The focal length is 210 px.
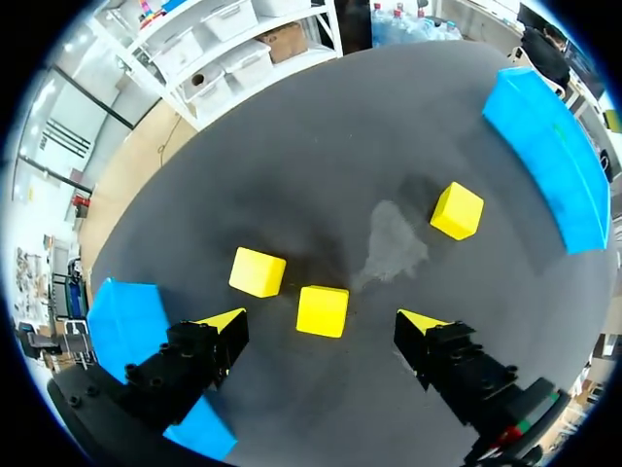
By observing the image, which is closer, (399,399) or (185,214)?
(399,399)

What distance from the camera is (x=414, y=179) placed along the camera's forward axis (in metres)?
0.161

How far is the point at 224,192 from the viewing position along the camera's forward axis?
7.48 inches

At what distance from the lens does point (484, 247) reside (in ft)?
0.455

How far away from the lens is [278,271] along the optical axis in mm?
152

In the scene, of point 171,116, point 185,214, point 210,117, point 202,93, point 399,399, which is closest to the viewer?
point 399,399

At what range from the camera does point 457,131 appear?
16.3 centimetres

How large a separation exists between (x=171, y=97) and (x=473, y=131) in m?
1.388

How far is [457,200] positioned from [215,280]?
0.215m

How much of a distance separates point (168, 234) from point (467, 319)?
32.0 centimetres

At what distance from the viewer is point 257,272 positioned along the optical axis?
13.8cm

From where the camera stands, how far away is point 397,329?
4.03 inches

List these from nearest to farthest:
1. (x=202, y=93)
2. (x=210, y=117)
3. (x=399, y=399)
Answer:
(x=399, y=399) < (x=202, y=93) < (x=210, y=117)

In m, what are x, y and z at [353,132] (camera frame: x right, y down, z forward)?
(0.032, -0.103, 0.180)

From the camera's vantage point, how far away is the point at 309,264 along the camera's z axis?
16.2cm

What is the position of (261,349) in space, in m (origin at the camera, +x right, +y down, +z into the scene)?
(-0.051, 0.097, 0.154)

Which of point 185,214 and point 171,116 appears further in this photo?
point 171,116

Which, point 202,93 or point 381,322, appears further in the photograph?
point 202,93

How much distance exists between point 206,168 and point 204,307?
15.4 cm

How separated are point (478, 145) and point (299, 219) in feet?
0.682

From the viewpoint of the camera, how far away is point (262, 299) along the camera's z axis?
0.533 feet

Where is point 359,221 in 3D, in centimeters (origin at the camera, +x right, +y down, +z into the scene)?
(3.1, -1.3, 16.2)

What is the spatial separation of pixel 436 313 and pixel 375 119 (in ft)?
0.626
